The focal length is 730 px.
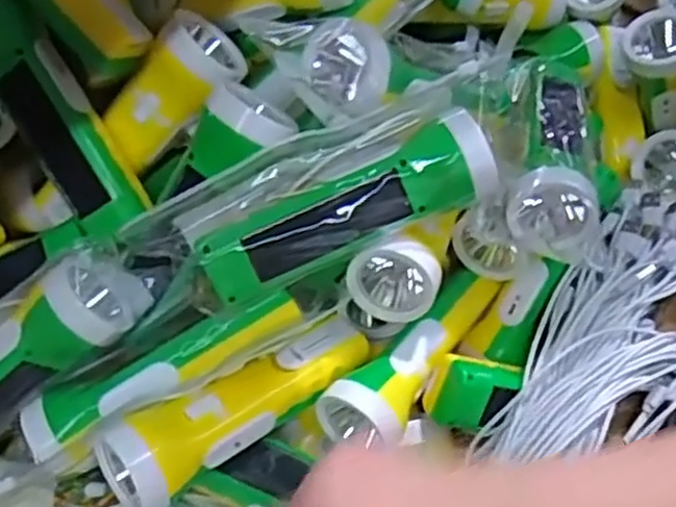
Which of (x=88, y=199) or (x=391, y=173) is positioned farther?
(x=88, y=199)

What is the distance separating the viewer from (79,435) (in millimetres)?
403

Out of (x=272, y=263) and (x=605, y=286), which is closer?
(x=272, y=263)

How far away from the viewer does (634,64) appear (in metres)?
0.54

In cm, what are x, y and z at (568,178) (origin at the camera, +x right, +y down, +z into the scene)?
(13.4, -4.4, 42.2)

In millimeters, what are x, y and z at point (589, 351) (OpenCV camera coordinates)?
(155, 61, 444)

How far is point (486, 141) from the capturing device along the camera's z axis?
1.283 ft

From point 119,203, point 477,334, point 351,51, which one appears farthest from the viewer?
point 477,334

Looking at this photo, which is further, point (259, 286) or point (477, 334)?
point (477, 334)

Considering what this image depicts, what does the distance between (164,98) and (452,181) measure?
0.596 feet

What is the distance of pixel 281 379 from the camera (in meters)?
0.43

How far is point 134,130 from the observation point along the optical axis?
17.90 inches

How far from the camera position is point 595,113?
0.56m

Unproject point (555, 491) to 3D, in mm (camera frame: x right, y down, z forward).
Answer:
(81, 89, 267)

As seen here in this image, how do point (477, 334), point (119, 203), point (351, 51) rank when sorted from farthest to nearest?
point (477, 334)
point (119, 203)
point (351, 51)

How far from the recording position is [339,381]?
0.43 metres

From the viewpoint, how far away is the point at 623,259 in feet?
1.54

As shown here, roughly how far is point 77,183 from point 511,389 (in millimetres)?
290

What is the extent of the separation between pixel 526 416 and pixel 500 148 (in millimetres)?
185

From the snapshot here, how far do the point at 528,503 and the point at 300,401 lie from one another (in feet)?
0.62

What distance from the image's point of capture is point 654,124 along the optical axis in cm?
57.8

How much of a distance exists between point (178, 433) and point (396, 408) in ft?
0.41

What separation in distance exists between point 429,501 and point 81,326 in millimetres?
220
